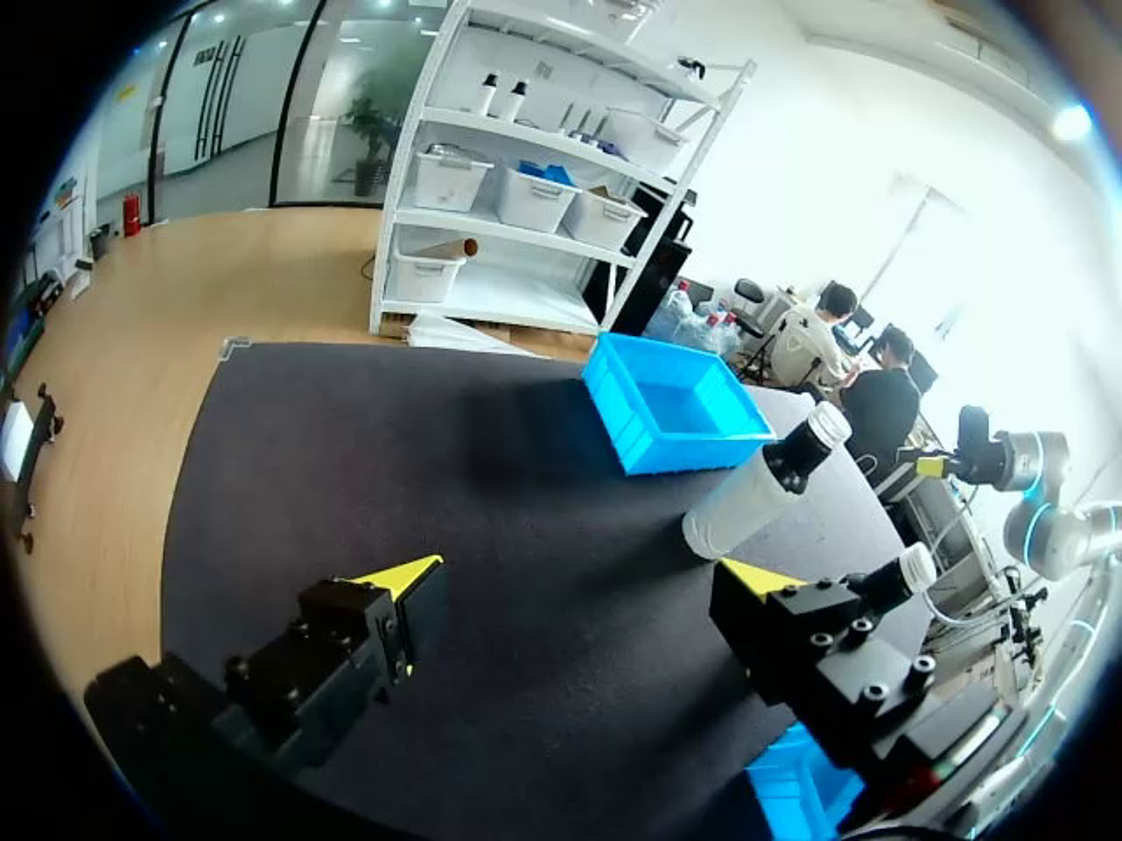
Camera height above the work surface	276 mm
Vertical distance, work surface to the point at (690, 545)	0 mm
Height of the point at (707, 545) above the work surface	18 mm
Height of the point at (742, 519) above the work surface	71 mm
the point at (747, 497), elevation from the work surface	92 mm
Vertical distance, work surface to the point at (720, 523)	49 mm
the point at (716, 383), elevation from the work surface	49 mm
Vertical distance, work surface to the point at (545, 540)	0 mm
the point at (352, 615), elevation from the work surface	197 mm
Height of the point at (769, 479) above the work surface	121 mm
